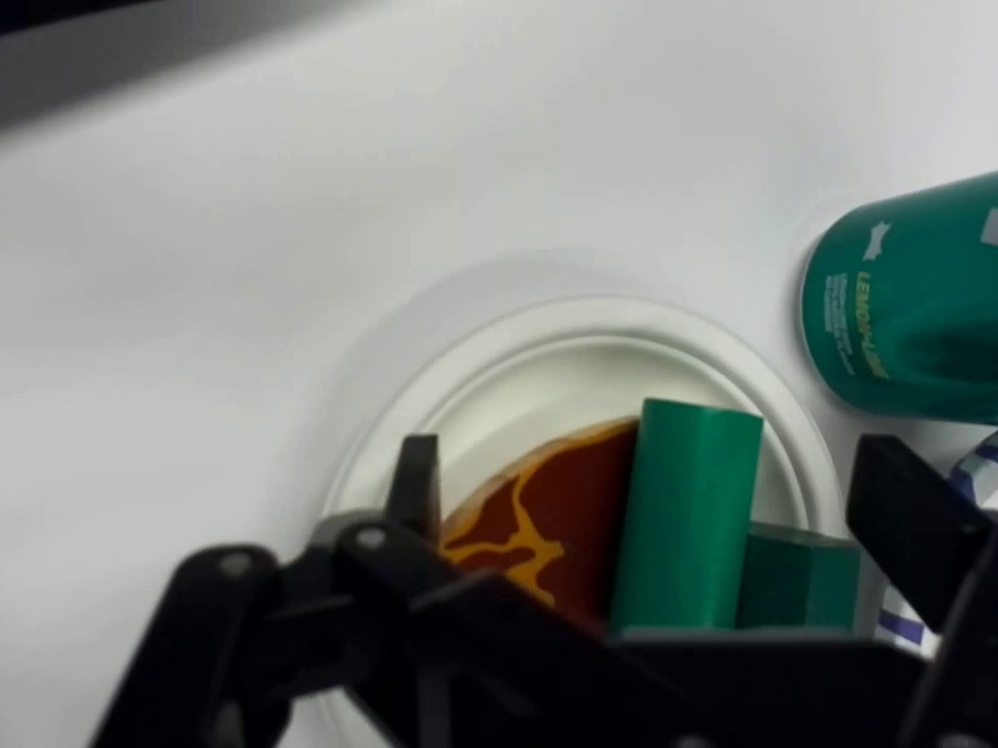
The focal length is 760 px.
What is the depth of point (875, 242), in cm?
20.8
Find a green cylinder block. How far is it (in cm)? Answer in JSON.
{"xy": [691, 510], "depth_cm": 18.0}
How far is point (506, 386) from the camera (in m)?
0.201
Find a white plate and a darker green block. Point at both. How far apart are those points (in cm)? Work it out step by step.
White plate: pixel (599, 318), depth ≈ 19.9 cm
Darker green block: pixel (800, 582), depth ≈ 18.6 cm
Gap in the image plane ≈ 8.1 cm
Depth gap = 19.9 - 18.6 = 1.3 cm
Total distance = √(gap in the image plane² + depth gap²) = √(8.1² + 1.3²) = 8.2 cm
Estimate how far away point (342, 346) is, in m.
0.192
